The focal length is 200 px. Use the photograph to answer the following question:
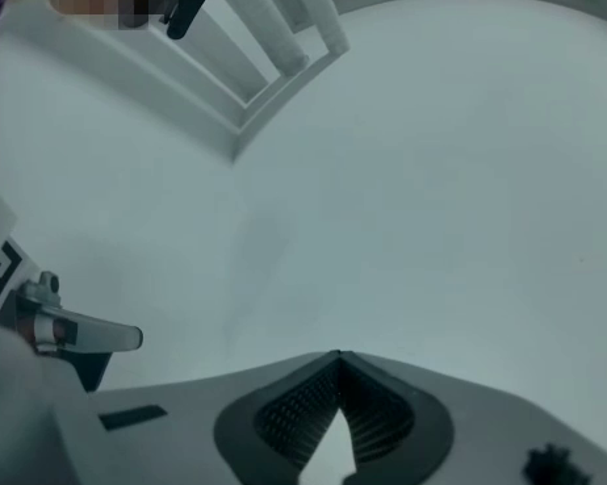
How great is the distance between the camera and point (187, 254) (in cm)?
60.8

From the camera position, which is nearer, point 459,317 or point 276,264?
point 459,317

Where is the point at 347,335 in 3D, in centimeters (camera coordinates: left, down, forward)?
(-9.5, 21.3, 41.5)

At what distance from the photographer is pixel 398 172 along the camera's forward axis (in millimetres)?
428

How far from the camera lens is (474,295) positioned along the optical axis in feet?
0.954

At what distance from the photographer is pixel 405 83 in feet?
1.540

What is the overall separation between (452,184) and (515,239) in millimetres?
182

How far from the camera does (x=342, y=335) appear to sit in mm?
421

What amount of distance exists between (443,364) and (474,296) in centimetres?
15.4

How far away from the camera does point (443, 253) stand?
0.342 metres

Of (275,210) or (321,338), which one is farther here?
(275,210)

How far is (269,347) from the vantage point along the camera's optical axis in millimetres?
520

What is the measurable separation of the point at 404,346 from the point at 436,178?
1.255ft

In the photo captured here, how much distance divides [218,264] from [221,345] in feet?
0.905

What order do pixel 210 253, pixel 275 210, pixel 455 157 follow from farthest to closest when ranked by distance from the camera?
pixel 210 253 → pixel 275 210 → pixel 455 157

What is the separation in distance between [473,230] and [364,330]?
320 millimetres

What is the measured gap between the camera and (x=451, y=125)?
376mm

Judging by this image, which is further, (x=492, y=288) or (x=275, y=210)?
(x=275, y=210)

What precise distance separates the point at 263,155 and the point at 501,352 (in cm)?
88.3

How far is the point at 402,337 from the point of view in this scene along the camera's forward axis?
35.1 centimetres

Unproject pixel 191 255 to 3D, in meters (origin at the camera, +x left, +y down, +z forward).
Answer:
(0.363, 0.039, 0.618)

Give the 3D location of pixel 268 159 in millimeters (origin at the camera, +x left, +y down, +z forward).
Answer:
(128, -290, 683)

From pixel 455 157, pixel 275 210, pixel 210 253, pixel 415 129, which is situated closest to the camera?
pixel 455 157
